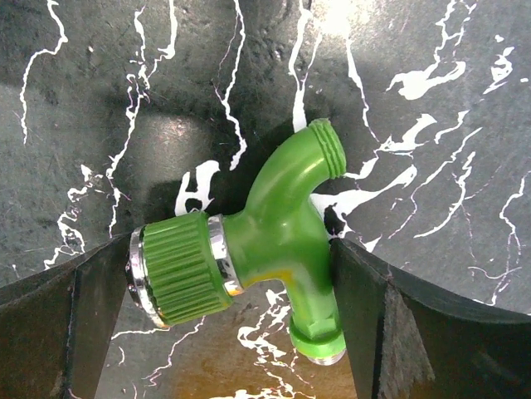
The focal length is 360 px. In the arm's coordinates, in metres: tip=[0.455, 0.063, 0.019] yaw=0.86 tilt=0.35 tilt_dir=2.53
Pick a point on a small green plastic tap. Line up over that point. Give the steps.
Small green plastic tap: pixel (203, 255)
Where the gripper would land: (228, 245)
Offset right in the image ~ -0.007 m
Offset up in the image ~ 0.013 m (measured parallel to the ground, though from here the point appears below the landing spot)
Image right, in the arm's axes = (cos(yaw), sin(yaw)) = (cos(0.86), sin(0.86)) = (0.652, 0.758)
Image up, in the arm's axes = (-sin(yaw), cos(yaw)) = (-0.758, 0.652)
Move = offset right * image right + offset up * image up = -0.007 * (0.652, 0.758) + 0.013 * (-0.758, 0.652) = (-0.014, 0.003) m
Goal = tip + move = (0.455, 0.063) + (-0.014, 0.003) = (0.441, 0.066) m
Distance to move = sqrt((-0.014)**2 + 0.003**2) = 0.014 m
Lined up to begin with (within 0.02 m)? 0.014 < 0.02, so yes
